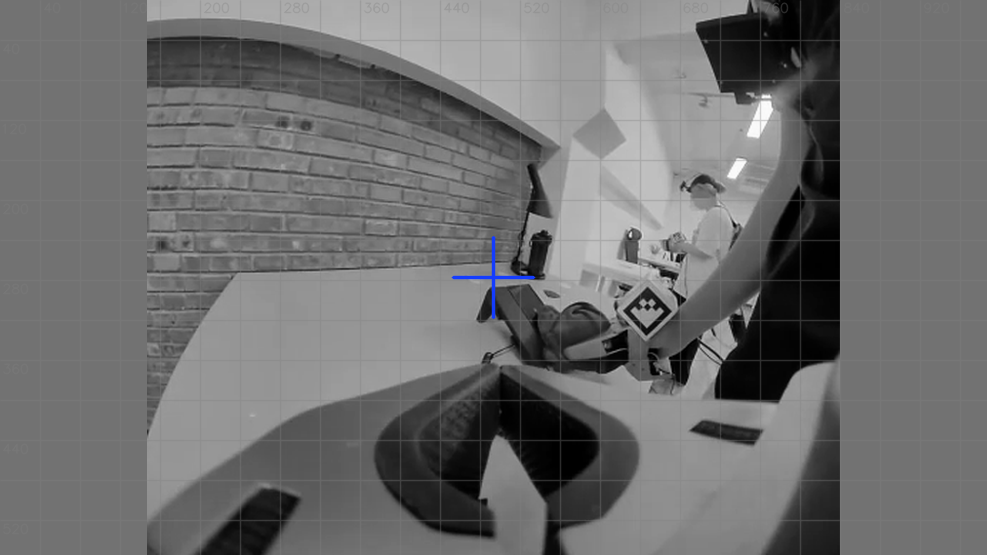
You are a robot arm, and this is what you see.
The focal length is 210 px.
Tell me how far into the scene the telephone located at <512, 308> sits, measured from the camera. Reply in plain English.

I'd say 0.44 m.

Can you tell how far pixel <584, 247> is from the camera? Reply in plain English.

I'd estimate 1.34 m.

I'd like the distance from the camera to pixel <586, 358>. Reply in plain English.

The depth is 0.34 m.

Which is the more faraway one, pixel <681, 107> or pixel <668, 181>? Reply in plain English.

Pixel <668, 181> is further.

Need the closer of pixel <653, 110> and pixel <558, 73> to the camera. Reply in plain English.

Pixel <558, 73>.

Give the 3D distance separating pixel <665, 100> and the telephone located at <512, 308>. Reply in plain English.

Somewhere around 3.73 m.

